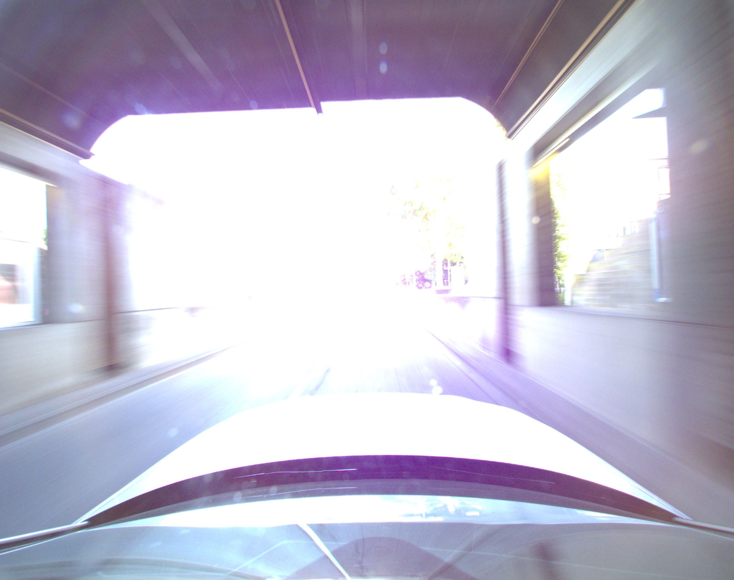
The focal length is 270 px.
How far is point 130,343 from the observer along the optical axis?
17.8ft

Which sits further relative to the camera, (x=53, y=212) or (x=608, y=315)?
(x=53, y=212)

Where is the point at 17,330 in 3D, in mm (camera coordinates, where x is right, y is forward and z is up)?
(-4962, 3842, -574)

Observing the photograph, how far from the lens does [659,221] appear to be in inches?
86.8

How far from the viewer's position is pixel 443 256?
23965mm

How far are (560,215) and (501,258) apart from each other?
127 cm

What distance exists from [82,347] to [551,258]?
25.3 ft

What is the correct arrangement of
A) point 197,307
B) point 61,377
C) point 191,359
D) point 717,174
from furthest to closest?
point 197,307 > point 191,359 > point 61,377 > point 717,174

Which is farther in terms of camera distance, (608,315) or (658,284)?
(608,315)

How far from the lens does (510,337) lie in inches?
198

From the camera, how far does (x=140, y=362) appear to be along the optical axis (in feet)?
18.4

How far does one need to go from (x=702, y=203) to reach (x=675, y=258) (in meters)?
0.41

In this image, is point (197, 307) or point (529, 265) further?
point (197, 307)

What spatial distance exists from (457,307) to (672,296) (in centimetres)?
578

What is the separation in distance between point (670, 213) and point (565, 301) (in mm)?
2294

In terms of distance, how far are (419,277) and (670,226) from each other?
5097cm

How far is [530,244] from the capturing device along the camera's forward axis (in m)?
4.23

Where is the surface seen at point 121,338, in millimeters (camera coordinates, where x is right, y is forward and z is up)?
(-4926, 5398, -965)

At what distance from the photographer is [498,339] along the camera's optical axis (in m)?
5.31

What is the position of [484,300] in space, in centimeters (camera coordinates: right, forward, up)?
(241, 591, -27)

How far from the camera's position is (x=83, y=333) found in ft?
15.0

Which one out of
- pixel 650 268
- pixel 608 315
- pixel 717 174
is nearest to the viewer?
pixel 717 174

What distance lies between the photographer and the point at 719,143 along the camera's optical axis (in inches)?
74.6
